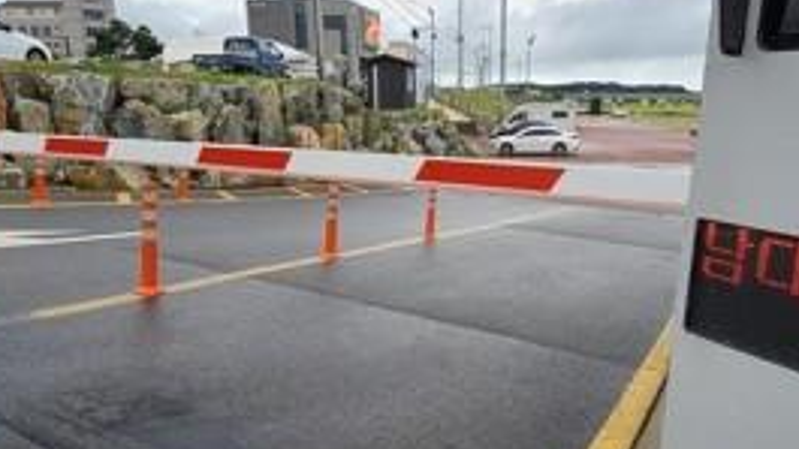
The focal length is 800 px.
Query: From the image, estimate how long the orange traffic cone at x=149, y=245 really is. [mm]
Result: 760 millimetres
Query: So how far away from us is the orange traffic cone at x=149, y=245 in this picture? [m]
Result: 4.834 metres
